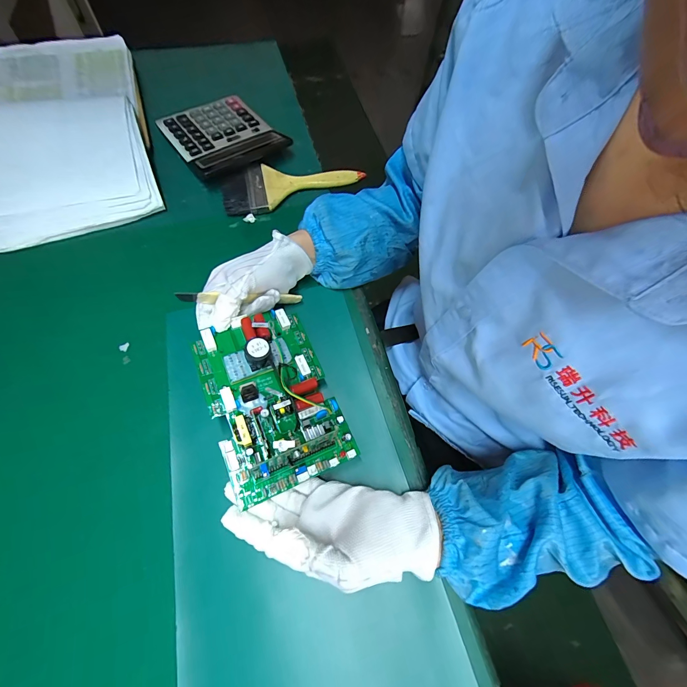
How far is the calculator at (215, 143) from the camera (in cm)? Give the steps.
Endpoints: (155, 121), (291, 144)
Real size ≈ 21.1 cm
Size in pixels = √((291 − 155)² + (144 − 121)²) = 138 px
Focal length ≈ 330 px
Distance = focal length × real size ÷ size in pixels = 330 × 21.1 ÷ 138 = 50.5 cm
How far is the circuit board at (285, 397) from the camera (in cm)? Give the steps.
Endpoints: (207, 328), (280, 493)
Real size ≈ 17.5 cm
Size in pixels = √((280 − 207)² + (493 − 328)²) = 180 px
Distance = focal length × real size ÷ size in pixels = 330 × 17.5 ÷ 180 = 32.1 cm
